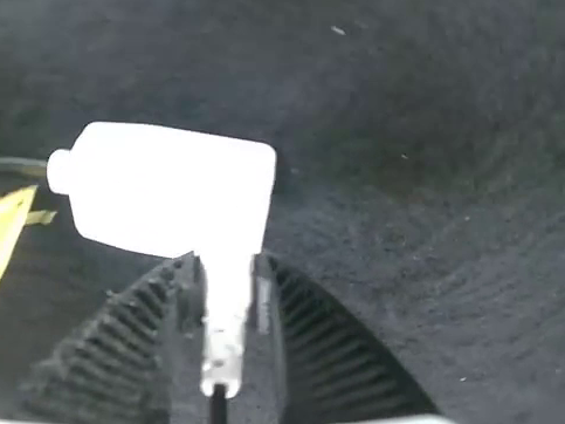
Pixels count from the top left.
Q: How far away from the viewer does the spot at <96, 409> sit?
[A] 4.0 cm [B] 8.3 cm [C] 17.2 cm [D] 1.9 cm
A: B
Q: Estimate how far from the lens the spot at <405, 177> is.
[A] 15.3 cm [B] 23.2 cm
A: A
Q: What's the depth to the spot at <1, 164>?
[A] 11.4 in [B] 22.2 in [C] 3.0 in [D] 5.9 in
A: D
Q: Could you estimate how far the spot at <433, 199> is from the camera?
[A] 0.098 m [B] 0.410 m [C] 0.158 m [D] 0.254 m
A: C
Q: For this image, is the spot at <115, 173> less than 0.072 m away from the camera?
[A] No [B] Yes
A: A
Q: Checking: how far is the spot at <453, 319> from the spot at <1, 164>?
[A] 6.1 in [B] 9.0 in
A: A
